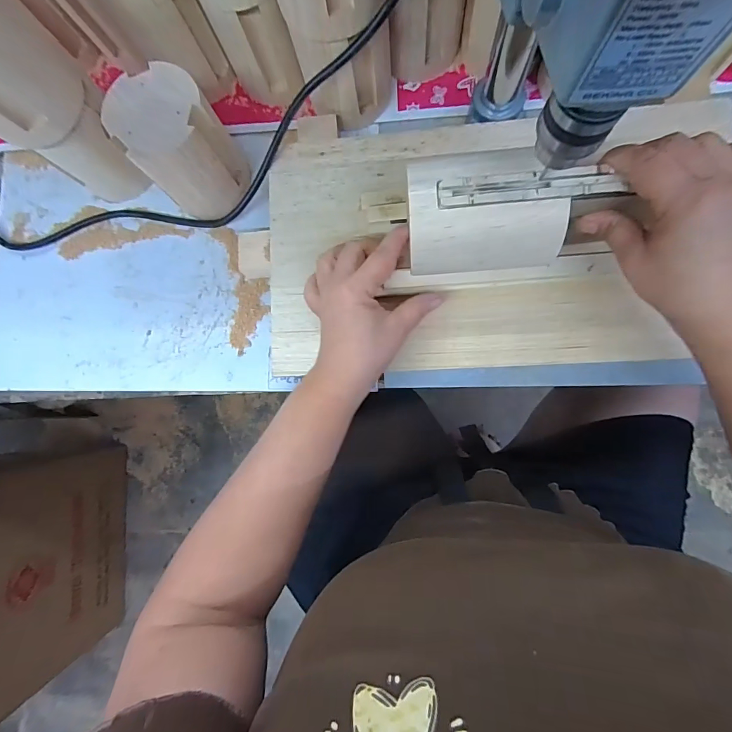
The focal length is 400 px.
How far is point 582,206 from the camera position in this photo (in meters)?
0.267

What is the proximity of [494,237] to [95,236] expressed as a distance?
1.280 feet

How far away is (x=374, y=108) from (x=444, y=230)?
197 mm

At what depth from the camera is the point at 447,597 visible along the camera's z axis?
7.34 inches

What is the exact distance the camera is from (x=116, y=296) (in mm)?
394

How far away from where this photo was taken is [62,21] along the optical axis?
385 mm

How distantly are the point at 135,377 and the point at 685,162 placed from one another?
452mm

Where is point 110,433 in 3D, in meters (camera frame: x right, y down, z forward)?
(-0.703, 0.187, 1.097)

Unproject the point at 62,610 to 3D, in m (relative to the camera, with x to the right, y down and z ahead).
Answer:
(-0.665, 0.536, 0.873)

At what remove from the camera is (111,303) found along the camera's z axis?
0.395 metres

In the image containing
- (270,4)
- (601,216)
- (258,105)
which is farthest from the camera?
(258,105)

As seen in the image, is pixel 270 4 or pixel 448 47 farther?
pixel 448 47

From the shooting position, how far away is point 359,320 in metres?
0.274

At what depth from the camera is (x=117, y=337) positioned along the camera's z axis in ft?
1.270

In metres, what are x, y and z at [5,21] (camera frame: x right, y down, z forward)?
(-0.231, -0.221, 0.256)

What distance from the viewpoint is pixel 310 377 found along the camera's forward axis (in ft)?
0.945

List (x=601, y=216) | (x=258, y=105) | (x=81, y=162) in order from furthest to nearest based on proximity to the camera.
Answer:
(x=258, y=105), (x=81, y=162), (x=601, y=216)

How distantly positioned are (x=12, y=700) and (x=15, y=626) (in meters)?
0.140

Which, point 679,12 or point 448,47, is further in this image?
point 448,47

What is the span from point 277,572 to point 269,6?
1.362 ft

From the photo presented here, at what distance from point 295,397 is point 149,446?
99.7 centimetres

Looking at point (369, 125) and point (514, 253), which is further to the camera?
point (369, 125)

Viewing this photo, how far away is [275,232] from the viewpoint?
35.5 cm
